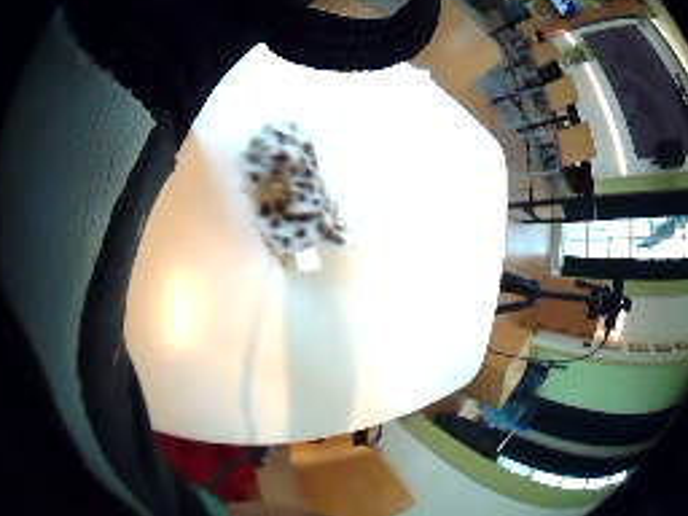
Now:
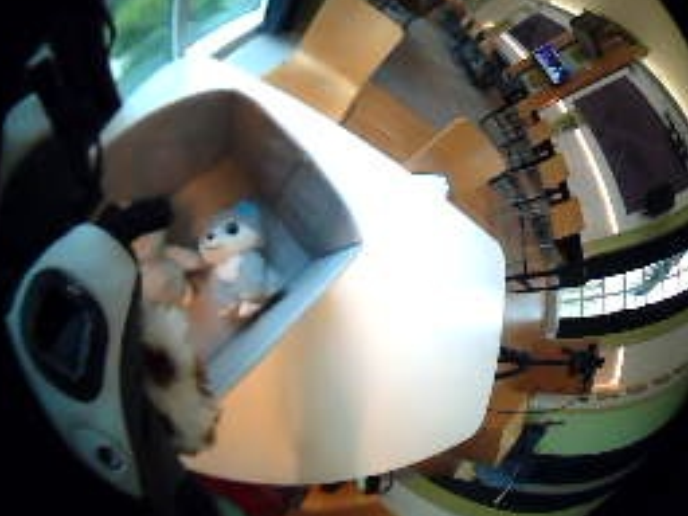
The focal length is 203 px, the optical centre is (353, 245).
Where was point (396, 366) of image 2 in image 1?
[343, 281]
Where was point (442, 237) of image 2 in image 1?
[412, 106]
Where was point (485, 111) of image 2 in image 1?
[484, 29]
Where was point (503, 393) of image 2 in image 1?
[504, 328]
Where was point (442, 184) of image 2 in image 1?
[426, 77]
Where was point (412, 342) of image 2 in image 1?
[368, 245]
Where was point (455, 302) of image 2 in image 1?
[438, 196]
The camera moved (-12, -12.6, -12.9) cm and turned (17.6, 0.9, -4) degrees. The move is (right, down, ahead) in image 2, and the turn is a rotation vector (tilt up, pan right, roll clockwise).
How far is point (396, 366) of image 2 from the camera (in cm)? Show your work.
Same point in image 1: (343, 281)
Lens distortion: too large to triangulate
Depth ≈ 39.6 cm
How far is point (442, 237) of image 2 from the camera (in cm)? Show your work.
Same point in image 1: (412, 106)
Lens distortion: too large to triangulate
Depth ≈ 53.0 cm
